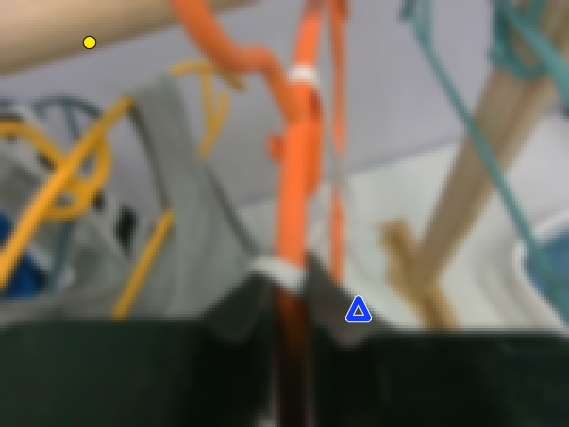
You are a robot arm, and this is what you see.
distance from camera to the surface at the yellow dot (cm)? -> around 14.2 centimeters
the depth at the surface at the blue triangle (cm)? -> around 8.6 centimeters
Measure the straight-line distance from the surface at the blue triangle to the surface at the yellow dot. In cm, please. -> around 14.8 centimeters
